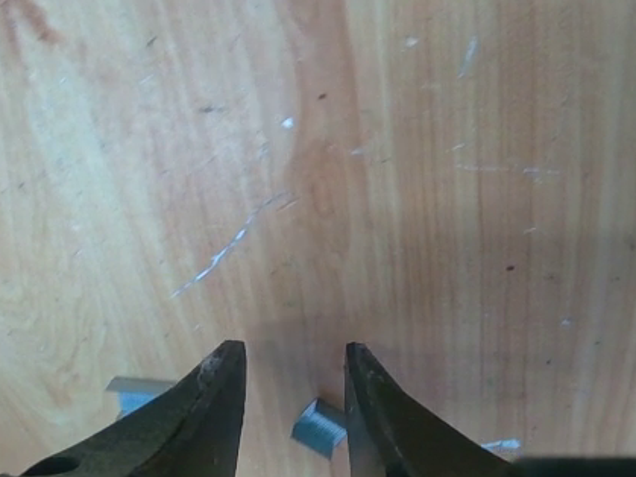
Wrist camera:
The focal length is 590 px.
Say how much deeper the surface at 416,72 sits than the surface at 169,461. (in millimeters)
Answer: 48 millimeters.
